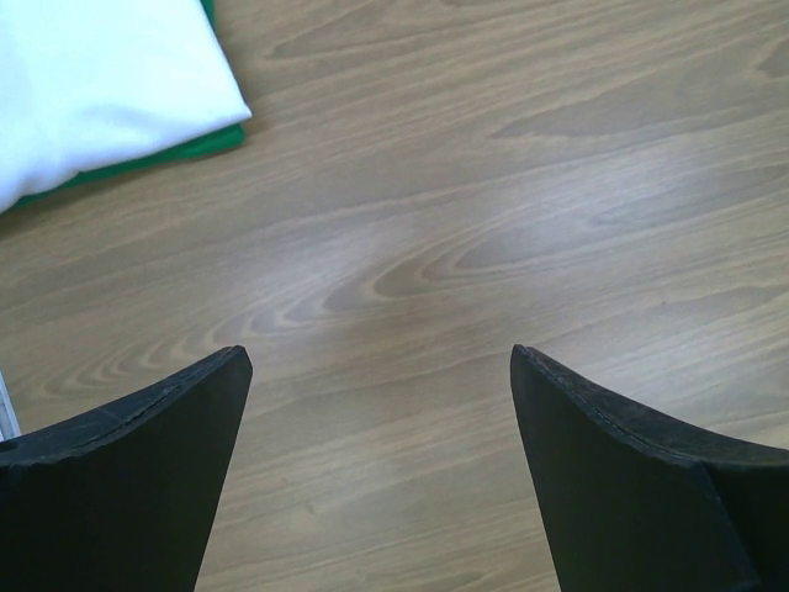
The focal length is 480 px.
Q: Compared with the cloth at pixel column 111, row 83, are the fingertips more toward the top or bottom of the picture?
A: Bottom.
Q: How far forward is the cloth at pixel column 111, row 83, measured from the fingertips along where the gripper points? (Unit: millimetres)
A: 175 millimetres.
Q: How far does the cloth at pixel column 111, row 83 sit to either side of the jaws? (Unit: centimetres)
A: Left 14.9 centimetres.
